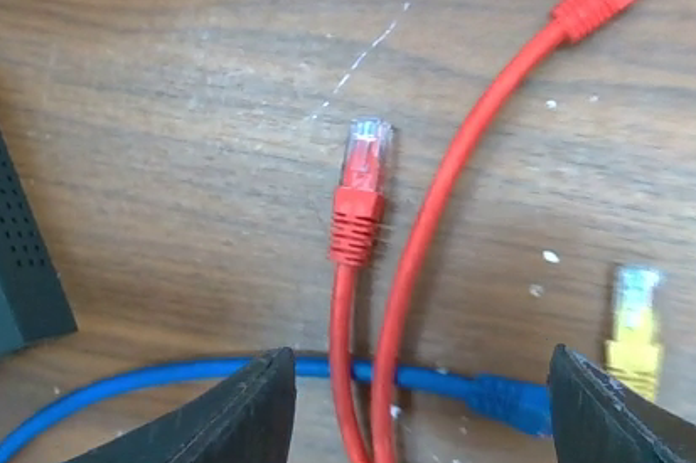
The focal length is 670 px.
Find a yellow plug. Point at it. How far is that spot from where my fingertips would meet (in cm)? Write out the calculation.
Where the fingertips would meet: at (418, 363), depth ~ 14.9 cm
Yellow plug: at (634, 352), depth ~ 18.2 cm
Ahead = object depth - fingertip depth = 18.2 - 14.9 = 3.3 cm
Right of the fingertips ~ 5.9 cm
Down from the fingertips ~ 0.1 cm
Straight-line distance = sqrt(ahead**2 + right**2 + down**2) = sqrt(3.3**2 + 5.9**2 + 0.1**2) = 6.8 cm
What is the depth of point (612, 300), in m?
0.193
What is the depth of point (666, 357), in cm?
19.1
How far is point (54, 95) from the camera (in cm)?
21.8
